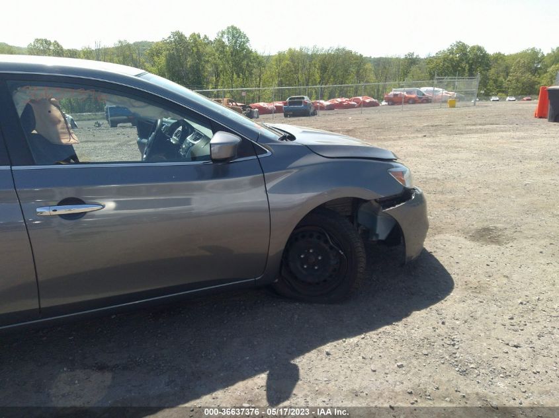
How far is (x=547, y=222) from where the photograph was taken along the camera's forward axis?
5.14 meters

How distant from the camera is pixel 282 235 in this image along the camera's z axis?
10.2 feet

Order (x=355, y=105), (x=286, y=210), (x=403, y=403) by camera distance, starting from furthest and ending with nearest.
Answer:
(x=355, y=105) → (x=286, y=210) → (x=403, y=403)

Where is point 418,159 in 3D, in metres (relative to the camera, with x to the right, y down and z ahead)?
(2.99, -1.07, 9.45)

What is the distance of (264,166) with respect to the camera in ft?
9.96

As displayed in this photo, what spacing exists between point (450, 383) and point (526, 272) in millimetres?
1894

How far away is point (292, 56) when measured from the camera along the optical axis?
247ft

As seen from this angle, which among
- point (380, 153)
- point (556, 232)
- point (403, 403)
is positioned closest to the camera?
point (403, 403)

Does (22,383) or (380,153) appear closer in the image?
(22,383)

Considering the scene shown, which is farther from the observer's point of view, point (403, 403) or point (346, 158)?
point (346, 158)

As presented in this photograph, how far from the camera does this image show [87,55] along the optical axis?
52.7 meters

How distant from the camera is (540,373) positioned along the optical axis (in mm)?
2617

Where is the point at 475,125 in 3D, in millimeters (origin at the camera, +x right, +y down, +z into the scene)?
(7264, -3092, 16312)

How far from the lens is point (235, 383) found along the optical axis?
2.61 metres

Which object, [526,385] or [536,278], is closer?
[526,385]

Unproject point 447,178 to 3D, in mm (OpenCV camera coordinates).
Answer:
(2856, -517, 7473)

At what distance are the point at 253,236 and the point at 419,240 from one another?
152 cm

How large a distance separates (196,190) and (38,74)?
1.19 meters

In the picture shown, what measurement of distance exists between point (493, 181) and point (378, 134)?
8.36 meters

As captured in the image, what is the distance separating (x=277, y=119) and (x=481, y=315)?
1168 inches

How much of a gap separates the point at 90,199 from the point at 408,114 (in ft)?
91.9

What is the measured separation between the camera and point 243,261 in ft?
10.00

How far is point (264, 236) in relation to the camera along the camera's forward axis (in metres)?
3.04
